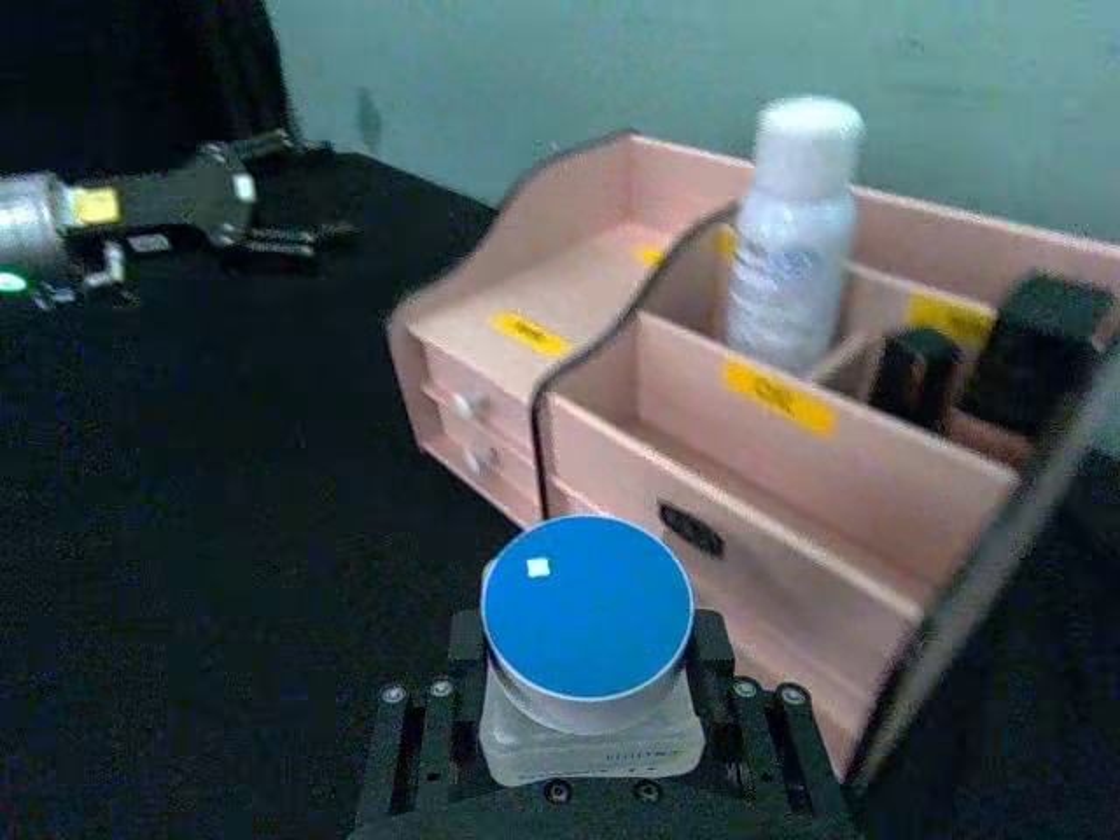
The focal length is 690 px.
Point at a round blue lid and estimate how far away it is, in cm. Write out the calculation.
Pixel: (585, 595)
Edge pixels: (482, 608), (692, 608)
Size in the image = 692 - 482 = 210 px
Actual size ~ 4.4 cm
Depth = focal length * actual size / size in the image = 690 * 4.4 / 210 = 14.5 cm
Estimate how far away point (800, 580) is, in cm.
22.6
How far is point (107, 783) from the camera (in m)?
0.271
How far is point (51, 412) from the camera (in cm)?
47.3
